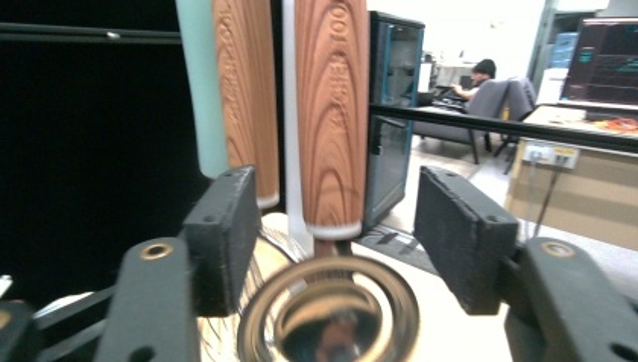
additional distance the point at x=532, y=148 beyond the point at x=81, y=70: 41 centimetres
estimated depth of the point at x=38, y=263: 97 centimetres
camera-to-point at x=626, y=171 distance: 119 centimetres
the point at x=114, y=31 camera range: 94 centimetres
estimated depth of the point at x=544, y=92: 402 centimetres
the point at x=445, y=35 camera distance: 450 centimetres
direct distance the point at x=114, y=31–the point at x=544, y=92: 460 centimetres
